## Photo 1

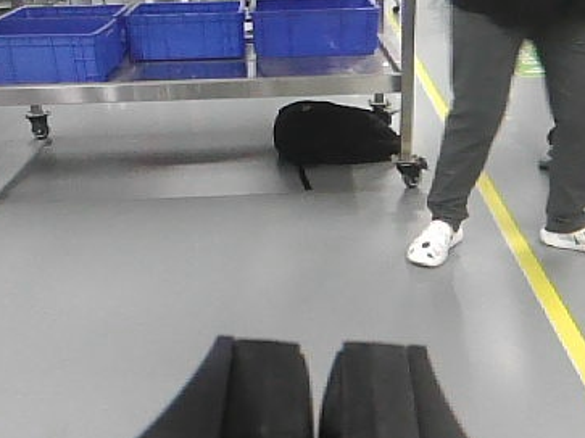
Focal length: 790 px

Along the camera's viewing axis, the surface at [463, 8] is 1.91 metres out.
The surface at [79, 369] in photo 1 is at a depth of 1.71 metres.
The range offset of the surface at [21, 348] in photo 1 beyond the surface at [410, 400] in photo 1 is 1.69 metres.
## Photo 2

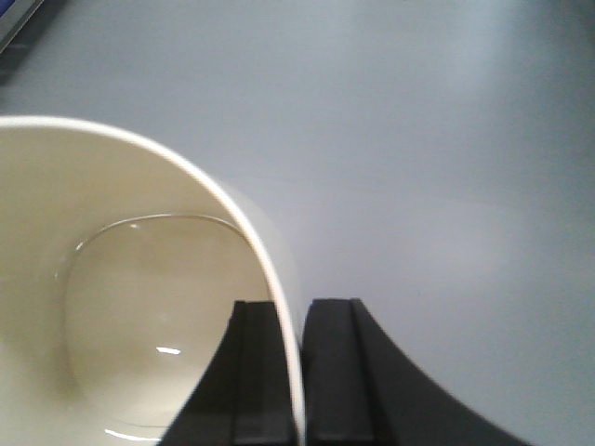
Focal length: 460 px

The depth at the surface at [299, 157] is 1.50 metres.
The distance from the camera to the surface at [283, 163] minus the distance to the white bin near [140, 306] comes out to 1.31 metres.
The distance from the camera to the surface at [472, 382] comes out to 1.07 metres.
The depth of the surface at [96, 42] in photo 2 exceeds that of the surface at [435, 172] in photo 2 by 0.42 metres.
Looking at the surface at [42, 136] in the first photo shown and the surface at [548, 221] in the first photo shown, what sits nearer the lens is the surface at [548, 221] in the first photo shown.
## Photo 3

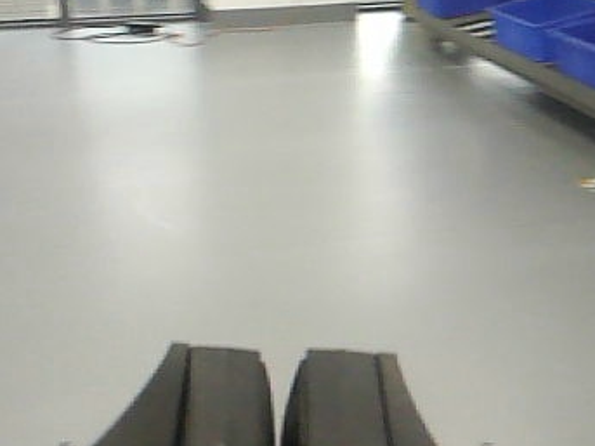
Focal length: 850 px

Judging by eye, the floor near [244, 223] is 2.37 metres from the camera.
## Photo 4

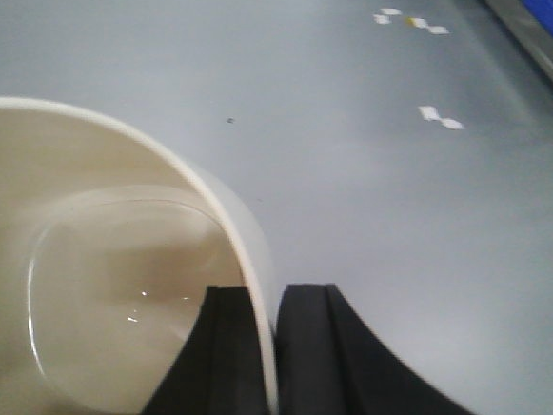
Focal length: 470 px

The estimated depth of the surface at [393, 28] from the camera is 1.90 metres.
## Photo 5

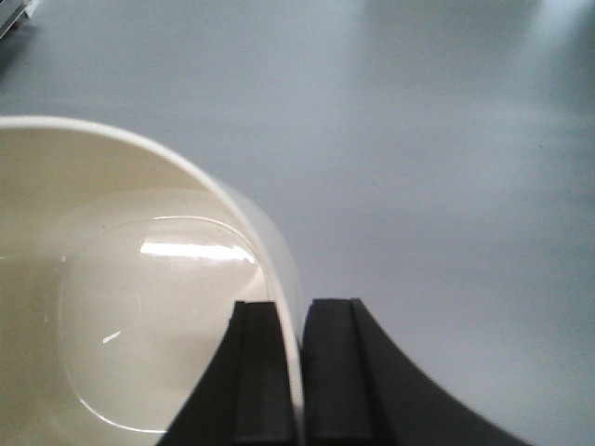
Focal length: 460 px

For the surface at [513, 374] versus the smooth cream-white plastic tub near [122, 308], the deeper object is the surface at [513, 374].
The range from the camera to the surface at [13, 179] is 0.14 metres.
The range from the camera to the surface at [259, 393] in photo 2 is 0.08 metres.
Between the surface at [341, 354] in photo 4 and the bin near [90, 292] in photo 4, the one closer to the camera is the surface at [341, 354] in photo 4.
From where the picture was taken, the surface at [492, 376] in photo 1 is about 1.67 metres away.
